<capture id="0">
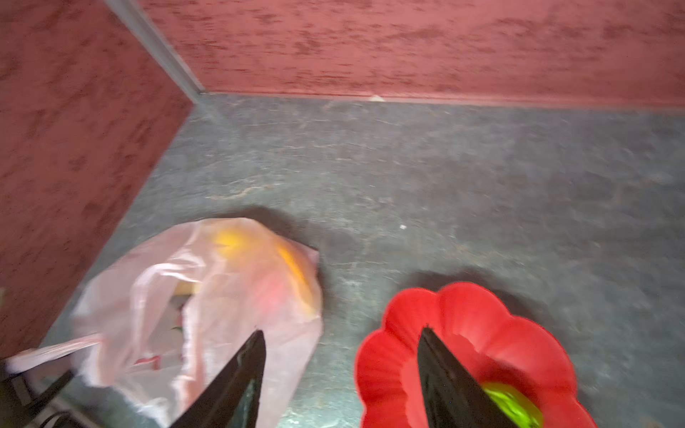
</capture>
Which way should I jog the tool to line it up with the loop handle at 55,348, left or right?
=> Left
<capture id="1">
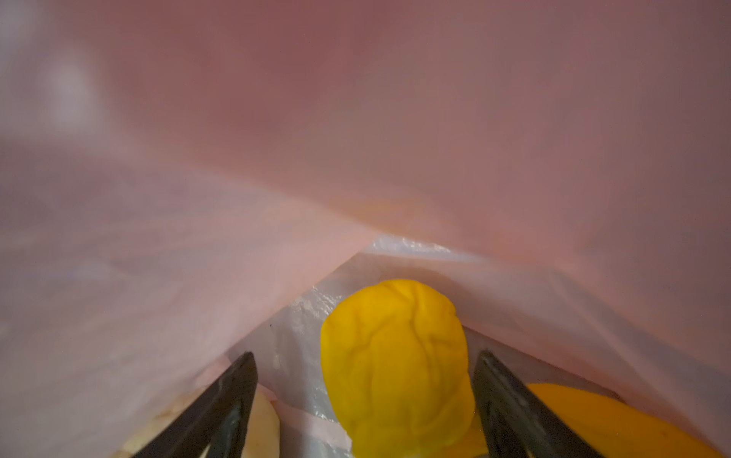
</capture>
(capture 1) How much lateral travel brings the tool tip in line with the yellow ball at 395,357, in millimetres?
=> 13 mm right
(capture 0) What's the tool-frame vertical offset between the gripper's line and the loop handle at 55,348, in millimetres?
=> 140 mm down
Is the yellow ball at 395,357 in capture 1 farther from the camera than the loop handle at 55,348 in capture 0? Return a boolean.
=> False
